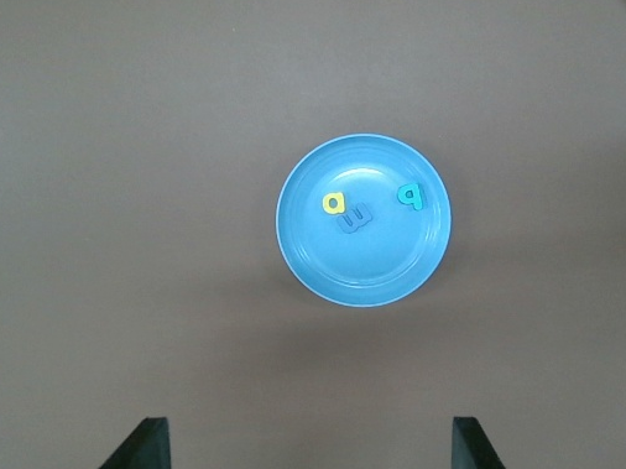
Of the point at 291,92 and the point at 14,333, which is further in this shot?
the point at 14,333

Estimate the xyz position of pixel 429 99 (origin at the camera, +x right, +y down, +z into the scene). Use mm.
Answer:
(133, -153, 542)

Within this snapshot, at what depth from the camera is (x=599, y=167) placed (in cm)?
54.3

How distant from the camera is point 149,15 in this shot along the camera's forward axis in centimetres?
54.3

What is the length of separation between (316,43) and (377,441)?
1.604ft

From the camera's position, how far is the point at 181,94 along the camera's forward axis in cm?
55.4

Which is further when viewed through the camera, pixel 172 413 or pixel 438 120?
pixel 172 413

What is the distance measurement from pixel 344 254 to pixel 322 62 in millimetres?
219

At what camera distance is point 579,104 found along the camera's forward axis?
534mm

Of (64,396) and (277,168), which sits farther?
(64,396)

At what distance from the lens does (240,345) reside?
0.594m

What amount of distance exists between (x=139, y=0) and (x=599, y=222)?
1.920 ft

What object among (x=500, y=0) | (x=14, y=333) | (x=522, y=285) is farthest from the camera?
(x=14, y=333)

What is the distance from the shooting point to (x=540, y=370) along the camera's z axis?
582 mm

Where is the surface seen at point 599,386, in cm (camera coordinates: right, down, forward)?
(36.5, 19.4, 58.1)

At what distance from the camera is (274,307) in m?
0.585

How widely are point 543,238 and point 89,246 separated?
1.780ft

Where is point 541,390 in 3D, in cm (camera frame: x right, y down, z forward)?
(29.0, 19.8, 58.5)

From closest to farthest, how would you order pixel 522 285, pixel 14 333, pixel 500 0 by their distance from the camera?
pixel 500 0 → pixel 522 285 → pixel 14 333

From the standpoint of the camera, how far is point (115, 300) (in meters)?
0.593

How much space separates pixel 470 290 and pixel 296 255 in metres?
0.216

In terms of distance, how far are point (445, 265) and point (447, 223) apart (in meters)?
0.059

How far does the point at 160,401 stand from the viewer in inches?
24.00
